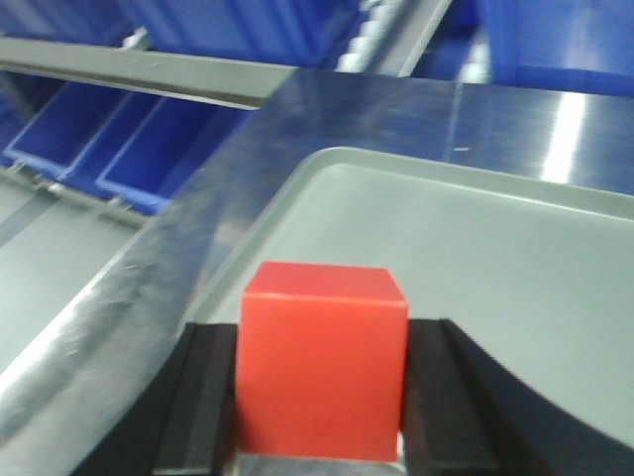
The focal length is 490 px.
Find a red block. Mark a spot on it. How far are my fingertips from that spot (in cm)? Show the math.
Where the fingertips would meet: pixel (316, 344), depth ≈ 12.0 cm
Red block: pixel (322, 329), depth ≈ 9.5 cm
Ahead = object depth − fingertip depth = 9.5 − 12.0 = -2.5 cm
Right of the fingertips ≈ 0.1 cm
Down from the fingertips ≈ -0.9 cm
Total distance = √(ahead² + right² + down²) = √((-2.5)² + 0.1² + (-0.9)²) = 2.7 cm
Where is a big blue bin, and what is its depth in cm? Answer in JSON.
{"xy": [179, 134], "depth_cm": 133.2}
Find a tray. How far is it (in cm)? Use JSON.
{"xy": [525, 260], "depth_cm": 32.8}
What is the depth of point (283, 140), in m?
0.489
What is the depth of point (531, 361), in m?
0.296
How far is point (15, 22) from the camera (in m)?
0.981
